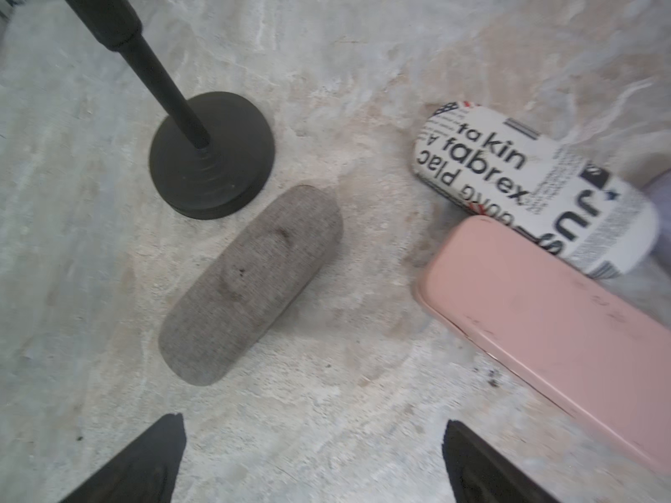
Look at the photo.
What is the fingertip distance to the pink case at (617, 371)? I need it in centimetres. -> It's 18.3 centimetres.
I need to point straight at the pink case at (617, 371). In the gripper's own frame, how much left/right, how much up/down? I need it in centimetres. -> It's 17.1 centimetres right and 3.4 centimetres down in the gripper's frame.
